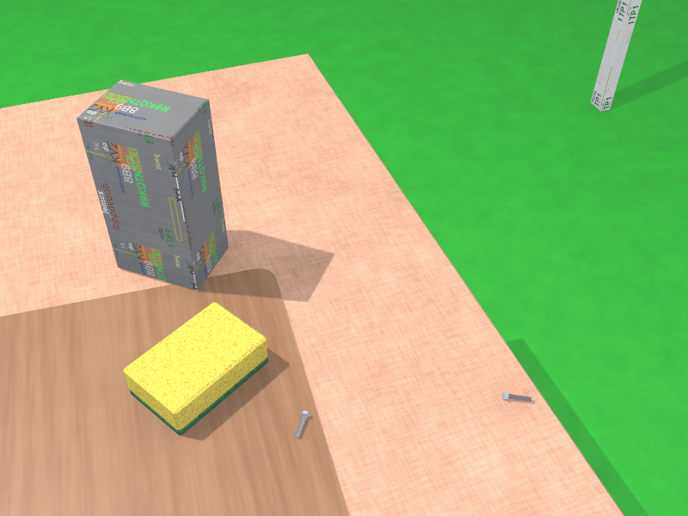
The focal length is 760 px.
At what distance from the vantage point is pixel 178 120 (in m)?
0.60

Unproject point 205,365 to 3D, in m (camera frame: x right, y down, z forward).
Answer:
(-0.108, 0.084, 0.592)

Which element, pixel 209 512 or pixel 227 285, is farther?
pixel 227 285

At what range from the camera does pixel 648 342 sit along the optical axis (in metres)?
1.60

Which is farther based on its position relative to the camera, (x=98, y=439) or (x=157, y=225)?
(x=157, y=225)

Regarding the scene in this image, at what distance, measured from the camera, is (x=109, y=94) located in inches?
24.52

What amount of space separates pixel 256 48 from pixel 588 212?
1.22 meters

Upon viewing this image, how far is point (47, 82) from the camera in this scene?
232.8 centimetres

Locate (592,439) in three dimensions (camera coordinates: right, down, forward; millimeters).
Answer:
(469, 342, 1432)

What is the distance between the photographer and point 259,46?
2.50 m

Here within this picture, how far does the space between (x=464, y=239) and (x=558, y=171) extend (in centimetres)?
39.2

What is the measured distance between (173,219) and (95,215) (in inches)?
6.75

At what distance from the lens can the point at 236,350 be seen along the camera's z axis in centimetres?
60.3

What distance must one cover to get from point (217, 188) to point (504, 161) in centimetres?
150.2

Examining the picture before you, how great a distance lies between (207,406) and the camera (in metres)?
0.59

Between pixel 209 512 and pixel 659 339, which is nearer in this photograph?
pixel 209 512

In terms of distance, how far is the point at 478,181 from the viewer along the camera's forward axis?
199.4 cm

